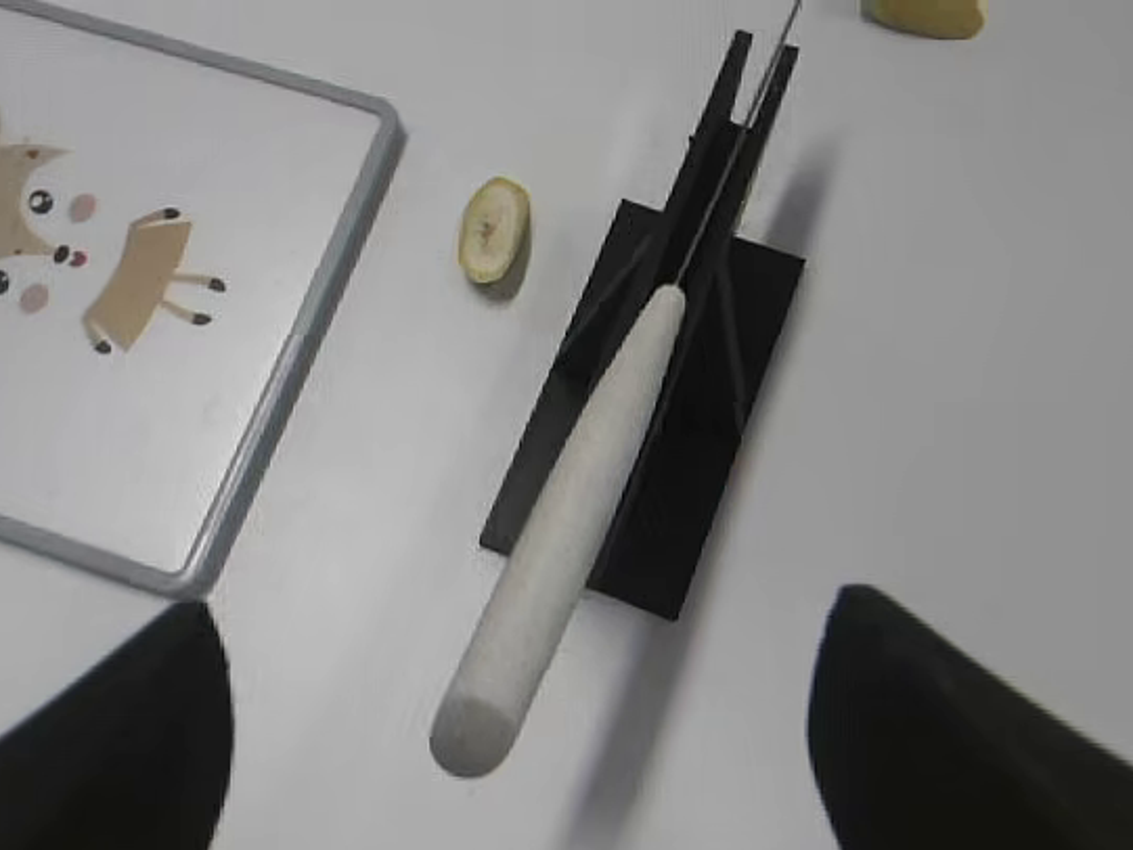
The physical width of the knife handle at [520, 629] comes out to 0.7 inches.
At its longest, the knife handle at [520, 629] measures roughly 5.2 inches.
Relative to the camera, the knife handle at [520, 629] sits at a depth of 9.0 inches.
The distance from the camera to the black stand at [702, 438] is 15.6 inches.
